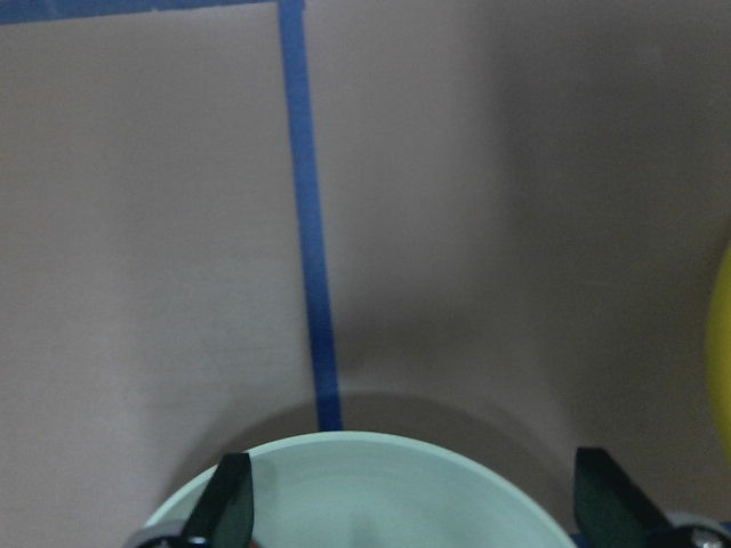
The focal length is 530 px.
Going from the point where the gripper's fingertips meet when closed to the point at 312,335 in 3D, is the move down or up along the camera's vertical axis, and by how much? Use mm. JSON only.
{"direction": "up", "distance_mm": 34}

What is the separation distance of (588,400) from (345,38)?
0.168m

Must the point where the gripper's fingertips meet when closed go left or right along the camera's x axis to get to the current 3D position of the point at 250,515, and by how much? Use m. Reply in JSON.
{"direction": "left", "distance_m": 0.045}

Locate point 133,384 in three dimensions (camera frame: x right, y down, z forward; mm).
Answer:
(-98, 45, 220)

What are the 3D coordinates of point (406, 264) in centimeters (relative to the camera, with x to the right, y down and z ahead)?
(1.5, -0.5, 20.8)

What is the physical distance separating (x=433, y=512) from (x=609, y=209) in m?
0.134

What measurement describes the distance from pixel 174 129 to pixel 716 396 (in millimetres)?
235

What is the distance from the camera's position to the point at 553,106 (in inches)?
7.87

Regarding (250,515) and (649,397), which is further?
(649,397)

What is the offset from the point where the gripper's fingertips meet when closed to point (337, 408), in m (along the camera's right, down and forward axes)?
(-0.025, -0.004, 0.053)

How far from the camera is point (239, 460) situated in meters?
0.139

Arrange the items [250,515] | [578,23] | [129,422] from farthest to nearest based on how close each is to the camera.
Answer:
[129,422] → [578,23] → [250,515]

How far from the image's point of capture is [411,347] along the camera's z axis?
209 millimetres

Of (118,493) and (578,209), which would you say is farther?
(118,493)

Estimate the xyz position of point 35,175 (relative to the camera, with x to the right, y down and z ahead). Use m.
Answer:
(-0.137, -0.042, 0.217)

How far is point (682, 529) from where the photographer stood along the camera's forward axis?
0.106m

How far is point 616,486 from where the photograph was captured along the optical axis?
123 mm

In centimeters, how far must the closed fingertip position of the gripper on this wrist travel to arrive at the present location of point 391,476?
4.6

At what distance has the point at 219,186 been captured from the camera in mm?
212

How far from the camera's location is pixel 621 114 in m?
0.198

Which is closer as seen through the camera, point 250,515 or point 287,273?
point 250,515

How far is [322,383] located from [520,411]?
3.09 inches

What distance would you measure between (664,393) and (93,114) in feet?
0.821

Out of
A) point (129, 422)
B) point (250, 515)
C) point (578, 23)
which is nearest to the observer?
point (250, 515)

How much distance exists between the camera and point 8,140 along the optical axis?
21.7cm

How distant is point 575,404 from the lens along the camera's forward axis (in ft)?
0.673

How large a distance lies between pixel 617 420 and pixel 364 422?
0.321 feet
